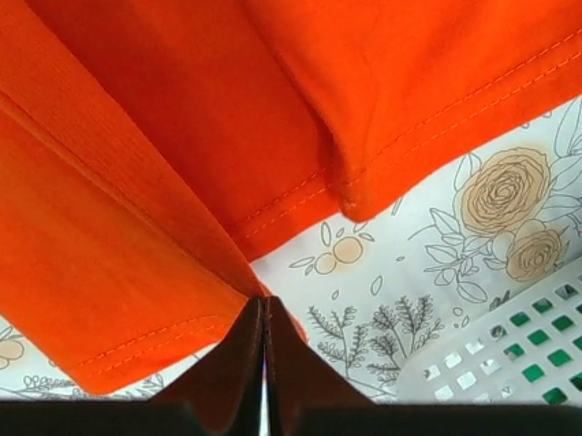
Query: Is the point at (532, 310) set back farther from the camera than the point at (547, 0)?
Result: Yes
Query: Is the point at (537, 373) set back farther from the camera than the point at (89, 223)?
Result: Yes
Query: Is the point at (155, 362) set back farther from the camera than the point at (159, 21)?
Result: Yes
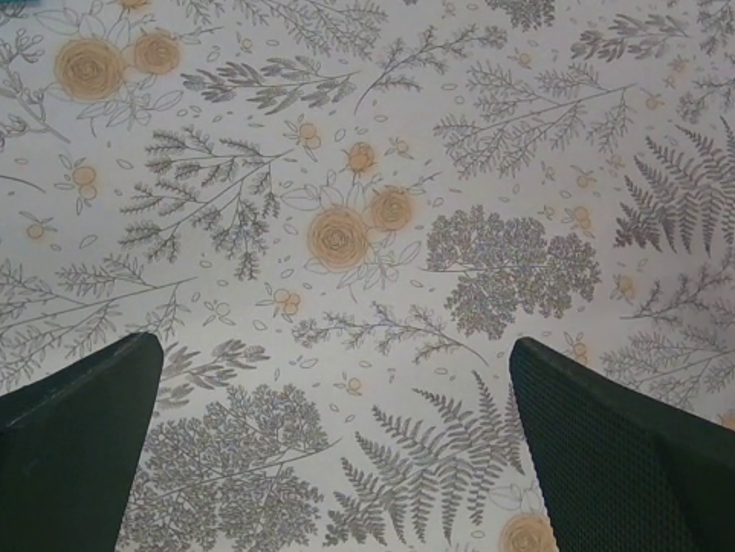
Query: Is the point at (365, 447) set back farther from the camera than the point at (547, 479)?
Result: Yes
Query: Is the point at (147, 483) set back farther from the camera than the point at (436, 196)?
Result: No
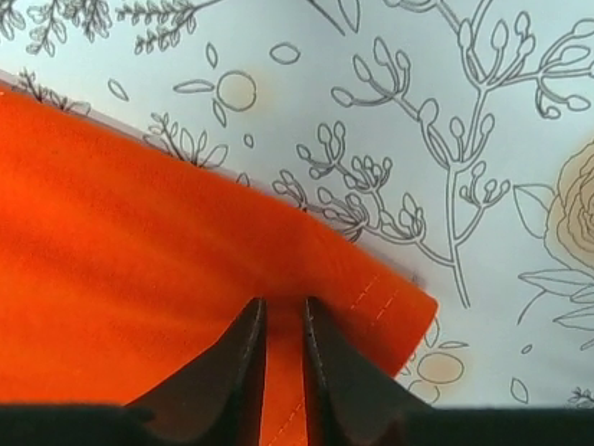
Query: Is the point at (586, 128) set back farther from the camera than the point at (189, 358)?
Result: No
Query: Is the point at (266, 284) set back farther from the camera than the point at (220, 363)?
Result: Yes
